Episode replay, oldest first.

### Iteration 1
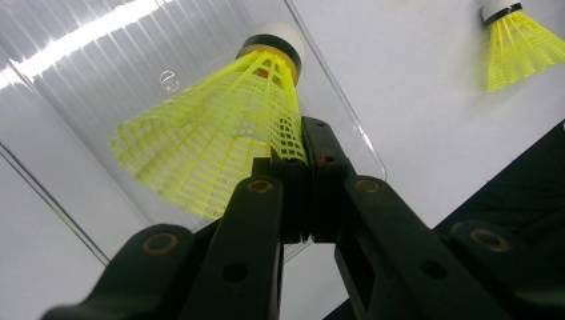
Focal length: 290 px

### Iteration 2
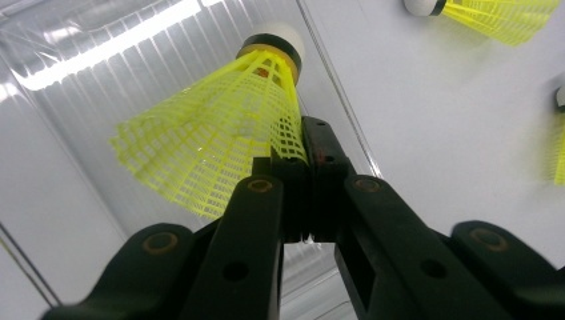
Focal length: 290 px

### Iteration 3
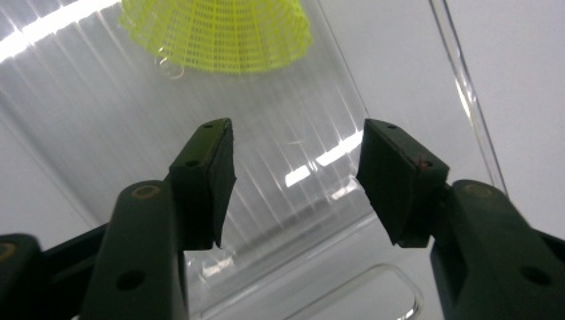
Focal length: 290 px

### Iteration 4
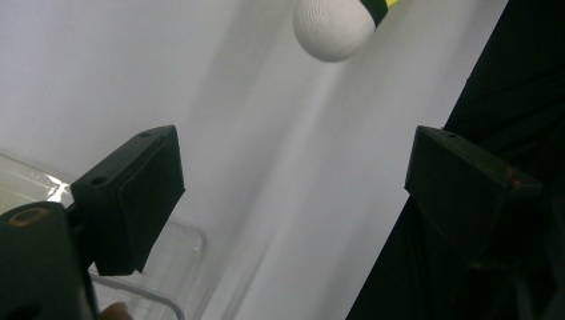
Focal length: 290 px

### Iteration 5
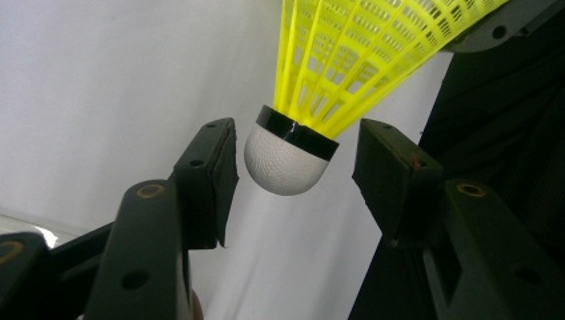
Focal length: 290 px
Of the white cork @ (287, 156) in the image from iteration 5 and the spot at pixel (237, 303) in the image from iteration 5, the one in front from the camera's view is the white cork @ (287, 156) in the image from iteration 5.
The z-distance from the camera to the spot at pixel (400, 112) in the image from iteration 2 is 0.218m.
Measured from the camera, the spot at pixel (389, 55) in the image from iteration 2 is 0.211m away.
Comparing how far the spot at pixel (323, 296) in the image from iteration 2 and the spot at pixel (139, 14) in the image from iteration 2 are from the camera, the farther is the spot at pixel (323, 296) in the image from iteration 2.
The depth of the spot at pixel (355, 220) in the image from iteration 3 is 0.173m.
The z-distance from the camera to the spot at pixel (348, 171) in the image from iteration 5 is 0.191m.
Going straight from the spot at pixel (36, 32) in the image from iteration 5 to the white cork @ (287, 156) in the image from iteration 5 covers 0.161m.
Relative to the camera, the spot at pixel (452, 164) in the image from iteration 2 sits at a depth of 0.232m.
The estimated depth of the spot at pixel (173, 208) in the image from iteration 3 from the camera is 0.073m.
